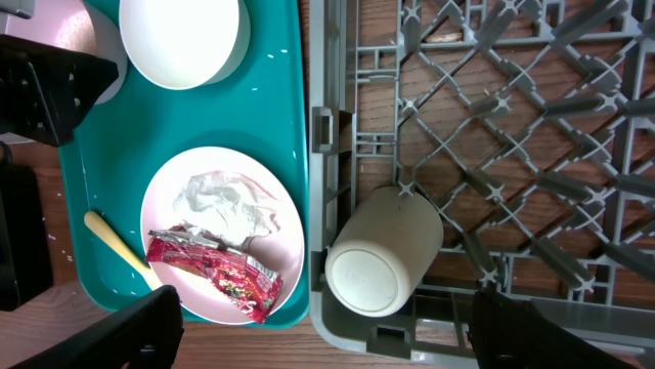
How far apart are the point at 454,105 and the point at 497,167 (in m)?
0.063

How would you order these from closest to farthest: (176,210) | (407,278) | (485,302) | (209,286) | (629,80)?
(485,302) → (407,278) → (629,80) → (176,210) → (209,286)

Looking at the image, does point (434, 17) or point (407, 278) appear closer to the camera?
point (407, 278)

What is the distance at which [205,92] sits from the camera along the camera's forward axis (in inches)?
13.27

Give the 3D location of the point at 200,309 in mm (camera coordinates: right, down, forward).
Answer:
(-135, 137, 359)

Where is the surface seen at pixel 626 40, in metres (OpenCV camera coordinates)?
(0.217, -0.102, 0.237)

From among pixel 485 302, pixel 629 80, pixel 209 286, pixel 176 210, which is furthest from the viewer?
pixel 209 286

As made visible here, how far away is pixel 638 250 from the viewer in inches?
9.11

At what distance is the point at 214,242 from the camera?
0.313m

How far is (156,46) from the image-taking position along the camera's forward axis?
1.028 ft

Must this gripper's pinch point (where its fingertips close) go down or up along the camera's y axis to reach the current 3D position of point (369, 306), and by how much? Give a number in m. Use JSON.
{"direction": "down", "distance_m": 0.043}

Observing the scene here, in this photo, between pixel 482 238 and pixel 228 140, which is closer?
pixel 482 238

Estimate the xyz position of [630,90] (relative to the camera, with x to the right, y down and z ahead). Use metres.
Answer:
(0.220, -0.066, 0.237)

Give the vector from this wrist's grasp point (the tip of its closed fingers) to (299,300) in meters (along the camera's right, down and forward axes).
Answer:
(-0.025, 0.085, 0.244)

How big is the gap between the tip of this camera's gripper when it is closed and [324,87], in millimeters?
150

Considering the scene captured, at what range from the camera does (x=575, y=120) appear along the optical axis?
257 millimetres

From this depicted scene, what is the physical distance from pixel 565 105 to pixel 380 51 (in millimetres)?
141

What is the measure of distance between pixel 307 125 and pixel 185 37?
0.149m

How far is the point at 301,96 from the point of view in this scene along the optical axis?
299 mm

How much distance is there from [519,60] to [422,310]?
0.211 metres

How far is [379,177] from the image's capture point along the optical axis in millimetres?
302

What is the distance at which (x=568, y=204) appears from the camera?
0.851ft

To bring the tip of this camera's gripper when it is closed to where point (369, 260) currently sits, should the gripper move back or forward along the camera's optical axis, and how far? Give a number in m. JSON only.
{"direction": "forward", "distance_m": 0.107}

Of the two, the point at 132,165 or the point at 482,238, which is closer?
the point at 482,238

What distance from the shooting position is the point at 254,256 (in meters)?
0.345

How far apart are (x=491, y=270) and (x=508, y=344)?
0.459 ft

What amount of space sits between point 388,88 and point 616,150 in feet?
0.585
